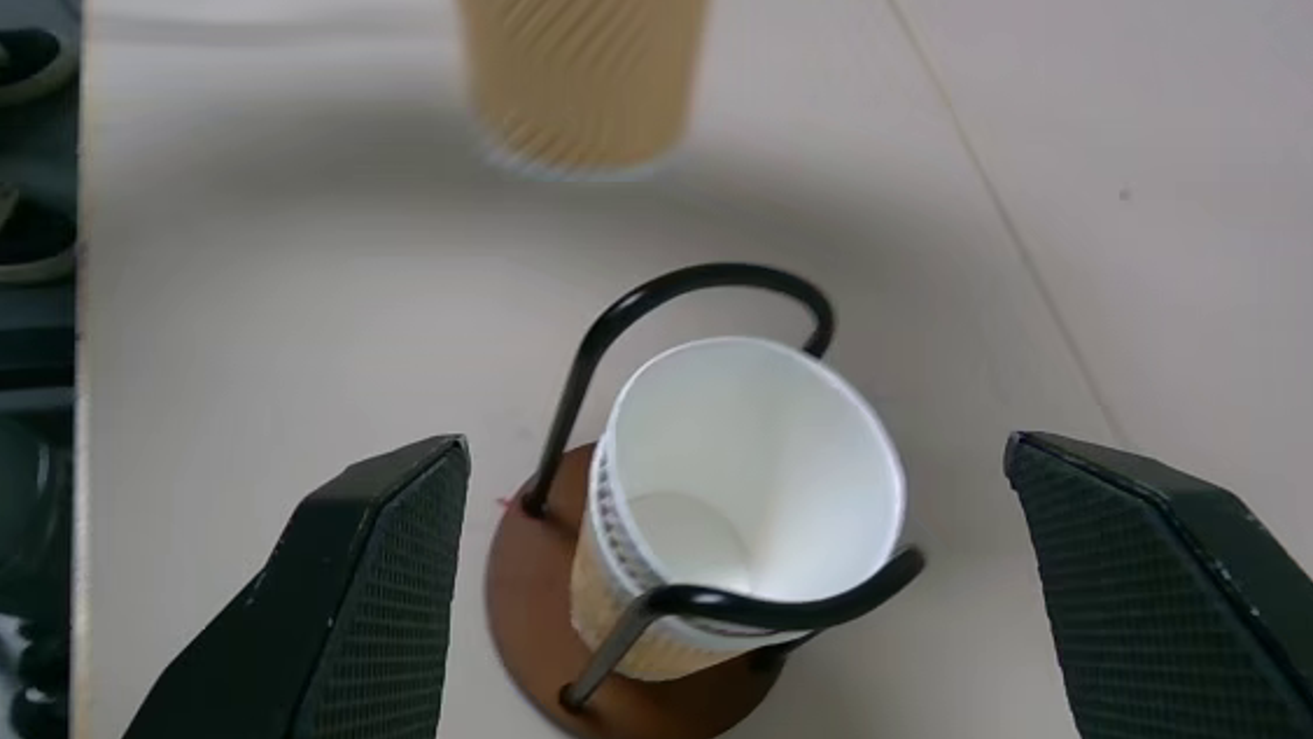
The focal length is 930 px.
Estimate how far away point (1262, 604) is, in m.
0.066
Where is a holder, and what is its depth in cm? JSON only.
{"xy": [530, 614], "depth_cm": 29.5}
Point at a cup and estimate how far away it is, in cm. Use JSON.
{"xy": [749, 474], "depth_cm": 26.9}
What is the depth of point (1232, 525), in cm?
7.4
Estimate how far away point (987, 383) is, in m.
0.397
